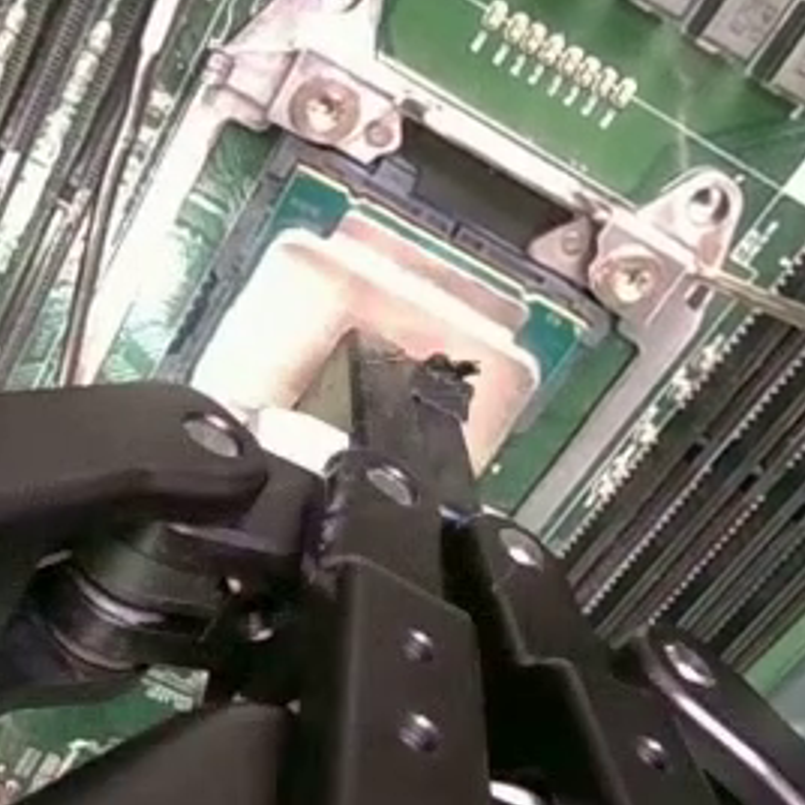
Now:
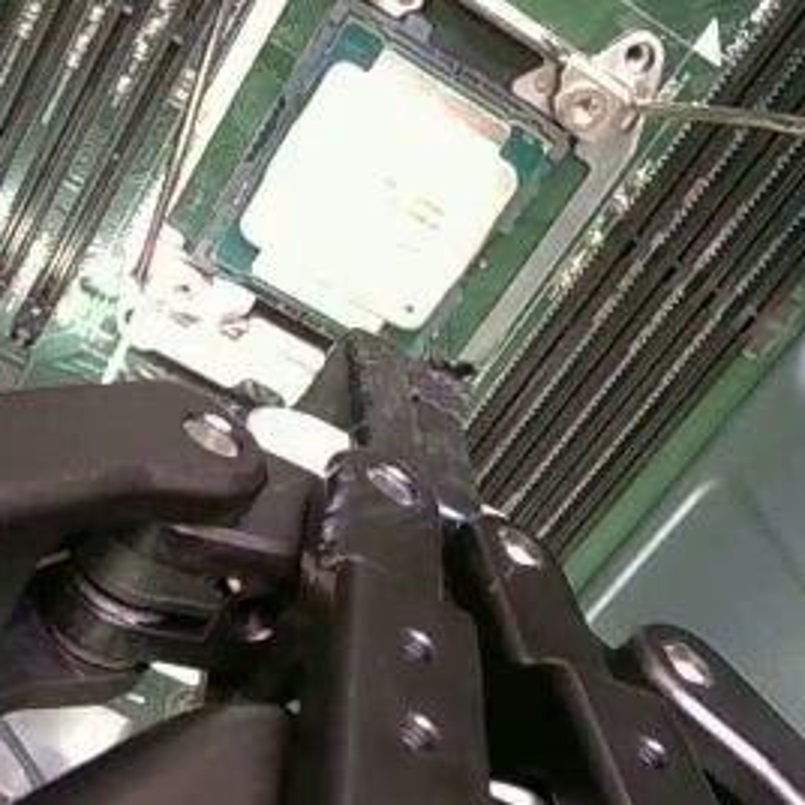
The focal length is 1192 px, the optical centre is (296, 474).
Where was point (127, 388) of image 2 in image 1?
on the gripper
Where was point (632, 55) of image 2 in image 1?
[696, 202]
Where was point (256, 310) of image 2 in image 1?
hidden
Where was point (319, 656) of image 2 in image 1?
on the gripper
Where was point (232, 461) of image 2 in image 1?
on the gripper
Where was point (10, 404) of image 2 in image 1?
on the gripper
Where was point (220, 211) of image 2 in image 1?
hidden
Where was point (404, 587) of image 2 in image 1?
on the gripper
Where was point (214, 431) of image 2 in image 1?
on the gripper
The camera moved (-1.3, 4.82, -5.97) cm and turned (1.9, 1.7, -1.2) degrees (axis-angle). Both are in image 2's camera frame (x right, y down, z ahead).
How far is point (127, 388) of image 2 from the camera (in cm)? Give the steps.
Match in image 1: it moves with the camera, so can't triangulate
Depth by eye: about 11.3 cm
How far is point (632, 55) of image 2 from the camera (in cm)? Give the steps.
Match in image 1: (696, 202)
Lens distortion: small
Without the rotation = (696, 202) rotated by (-1.9, -1.7, 1.2) degrees = (660, 254)
Shift in y = 254 - 55 = 199 px
Pixels from centre = 254 - 474 = -220 px
Depth = (focal length * move down - pixels from centre * move ahead) / shift = (1192 * 4.82 - (-220) * (-5.97)) / 199 = (5745.44 - 1313.4) / 199 = 4432.04 / 199 = 22.3 cm
